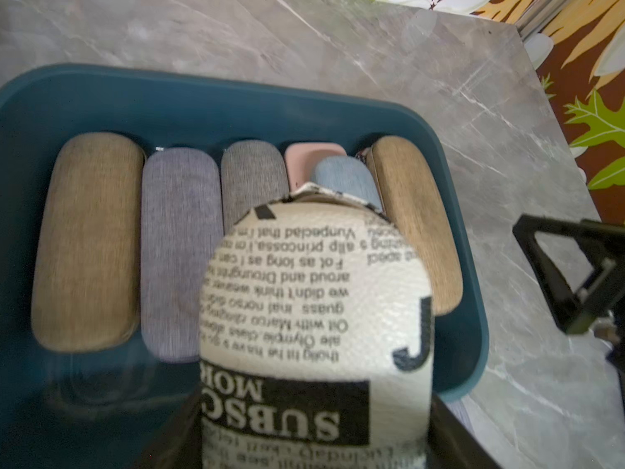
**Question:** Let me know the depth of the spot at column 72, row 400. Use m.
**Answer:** 0.198

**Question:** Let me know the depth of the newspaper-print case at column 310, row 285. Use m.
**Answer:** 0.061

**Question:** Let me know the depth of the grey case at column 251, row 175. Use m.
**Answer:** 0.242

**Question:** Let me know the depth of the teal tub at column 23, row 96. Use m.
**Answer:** 0.184

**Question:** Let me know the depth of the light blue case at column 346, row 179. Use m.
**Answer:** 0.241

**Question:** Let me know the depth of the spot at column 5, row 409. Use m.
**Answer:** 0.172

